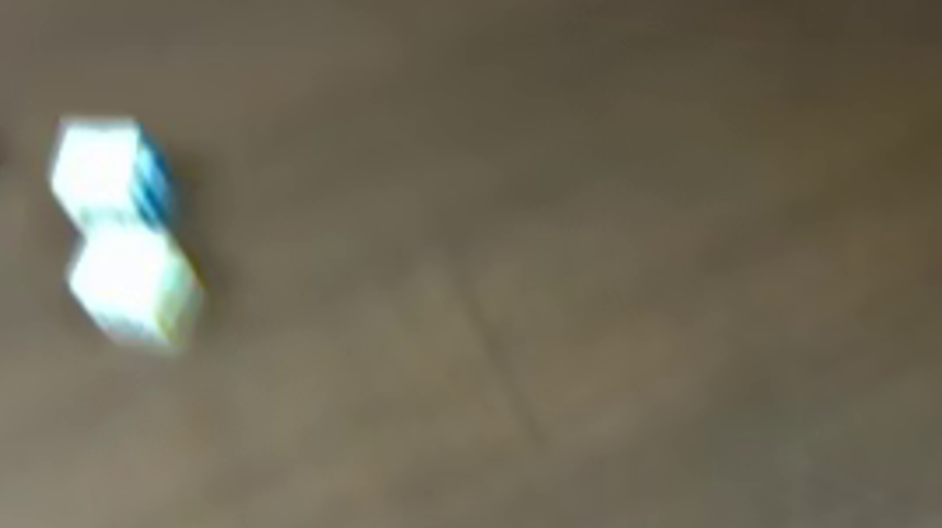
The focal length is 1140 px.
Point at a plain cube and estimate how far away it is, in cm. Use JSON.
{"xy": [110, 176], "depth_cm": 43.3}
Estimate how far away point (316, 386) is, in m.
0.421
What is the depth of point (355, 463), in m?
0.407
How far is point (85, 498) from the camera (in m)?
0.408
